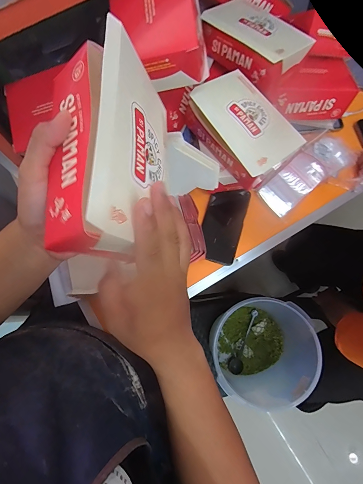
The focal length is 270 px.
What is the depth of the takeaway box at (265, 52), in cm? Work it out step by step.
Opposite edges: (204, 10), (291, 68)
Actual span ≈ 18.9 cm
Span in the image = sqrt((291 - 204)^2 + (68 - 10)^2) = 105 px
Distance = focal length * actual span / span in the image = 270 * 18.9 / 105 = 48.6 cm
